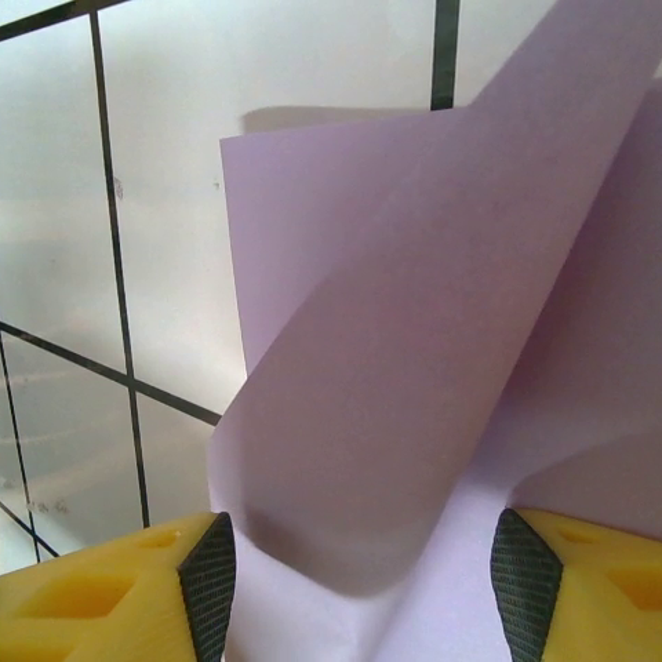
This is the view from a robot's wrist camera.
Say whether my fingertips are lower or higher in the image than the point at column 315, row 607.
Higher.
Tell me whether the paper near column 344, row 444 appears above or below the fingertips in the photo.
Above.
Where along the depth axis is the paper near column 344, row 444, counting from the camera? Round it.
10 cm.
